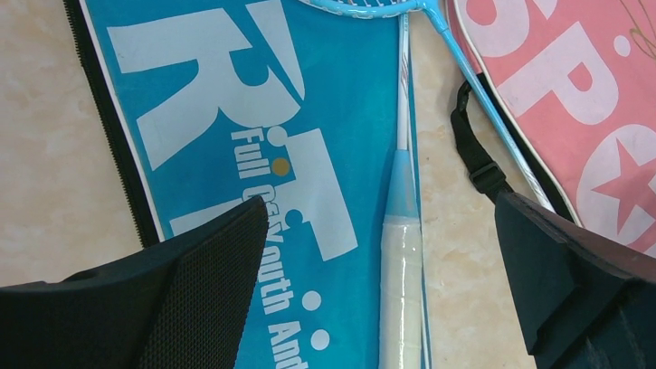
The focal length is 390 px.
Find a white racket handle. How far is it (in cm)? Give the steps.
Pixel: (403, 233)
Edges: (381, 292), (421, 293)
Apparent span = sqrt((421 - 381)^2 + (293 - 292)^2) = 40 px
Real span ≈ 2.6 cm
Depth = focal length * real span / apparent span = 390 * 2.6 / 40 = 25.4 cm
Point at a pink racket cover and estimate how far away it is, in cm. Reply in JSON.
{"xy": [570, 20], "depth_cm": 31.4}
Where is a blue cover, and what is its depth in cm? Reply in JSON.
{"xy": [251, 79], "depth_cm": 25.1}
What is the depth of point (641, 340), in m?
0.07
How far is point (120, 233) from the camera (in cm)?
22.5
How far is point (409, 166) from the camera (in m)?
0.27
